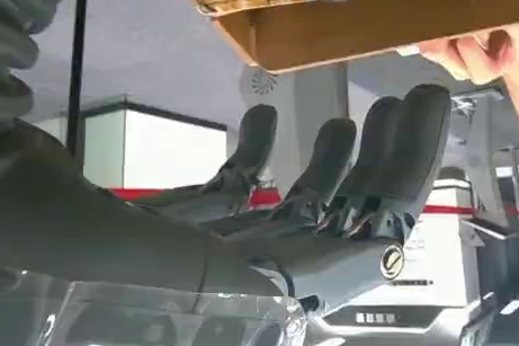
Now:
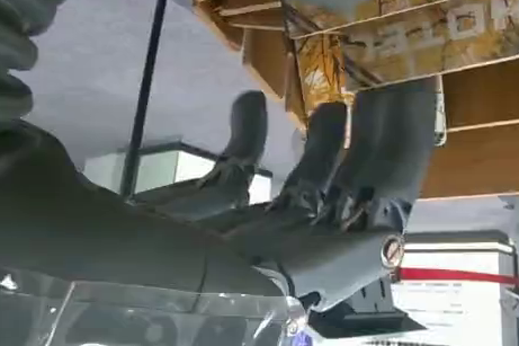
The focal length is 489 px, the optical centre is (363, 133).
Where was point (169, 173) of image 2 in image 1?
[117, 136]
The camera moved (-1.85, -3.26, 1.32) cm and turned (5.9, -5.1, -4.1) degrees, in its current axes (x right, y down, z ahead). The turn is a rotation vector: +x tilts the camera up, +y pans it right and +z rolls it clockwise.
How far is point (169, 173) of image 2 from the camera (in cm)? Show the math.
In image 1: (117, 136)
Lens distortion: small
Corrected for the turn = (117, 136) rotated by (-5.9, 5.1, 4.1) degrees = (167, 170)
Parallax in y = 170 - 173 = -3 px, too small to triangulate
Depth by eye ≈ 276.1 cm
